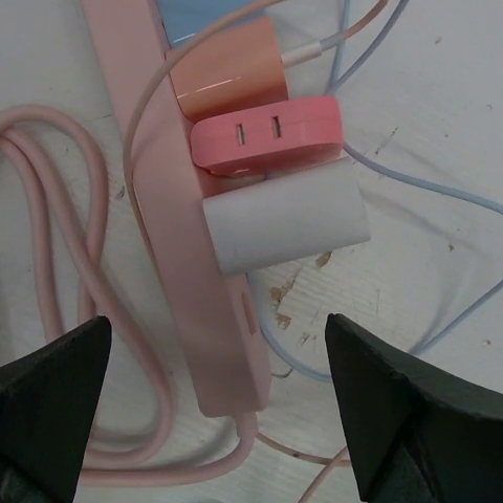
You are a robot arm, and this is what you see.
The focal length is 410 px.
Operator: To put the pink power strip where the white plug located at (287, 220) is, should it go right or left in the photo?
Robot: right
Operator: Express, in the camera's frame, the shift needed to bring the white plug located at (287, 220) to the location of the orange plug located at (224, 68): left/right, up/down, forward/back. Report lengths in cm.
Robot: left 2.3 cm, up 5.7 cm, forward 0.6 cm
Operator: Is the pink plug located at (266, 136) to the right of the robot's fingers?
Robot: yes
